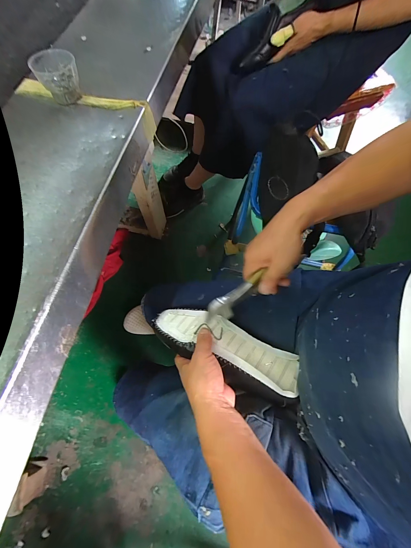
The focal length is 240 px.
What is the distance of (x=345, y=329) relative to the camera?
0.28 m

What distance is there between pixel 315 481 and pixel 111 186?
481mm

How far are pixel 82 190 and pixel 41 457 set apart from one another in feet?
3.10

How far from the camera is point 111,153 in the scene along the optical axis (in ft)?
1.18

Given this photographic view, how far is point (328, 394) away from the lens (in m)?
0.27

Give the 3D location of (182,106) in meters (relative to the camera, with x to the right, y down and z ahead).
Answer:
(-0.084, -0.604, 0.869)

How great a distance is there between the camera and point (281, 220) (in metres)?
0.33

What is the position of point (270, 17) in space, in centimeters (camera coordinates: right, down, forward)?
(17.2, -67.8, 63.7)

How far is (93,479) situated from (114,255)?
78.9cm

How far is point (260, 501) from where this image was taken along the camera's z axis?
220 mm

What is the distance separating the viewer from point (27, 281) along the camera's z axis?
11.49 inches

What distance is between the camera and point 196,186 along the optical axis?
1033mm

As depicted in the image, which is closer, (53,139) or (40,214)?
(40,214)

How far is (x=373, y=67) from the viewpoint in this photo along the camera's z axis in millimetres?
722

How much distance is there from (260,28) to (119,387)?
3.102ft

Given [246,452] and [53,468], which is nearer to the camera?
[246,452]

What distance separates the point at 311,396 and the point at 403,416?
11.5 centimetres

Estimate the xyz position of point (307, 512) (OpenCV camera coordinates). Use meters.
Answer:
(0.093, 0.218, 0.220)

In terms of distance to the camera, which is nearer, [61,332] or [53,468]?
[61,332]

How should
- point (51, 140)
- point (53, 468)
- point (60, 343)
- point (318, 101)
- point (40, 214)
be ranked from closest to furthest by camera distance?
point (60, 343) < point (40, 214) < point (51, 140) < point (318, 101) < point (53, 468)

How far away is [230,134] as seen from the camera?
31.75 inches

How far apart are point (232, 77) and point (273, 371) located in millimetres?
814

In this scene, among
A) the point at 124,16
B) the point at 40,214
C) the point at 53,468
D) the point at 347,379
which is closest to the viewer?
the point at 347,379
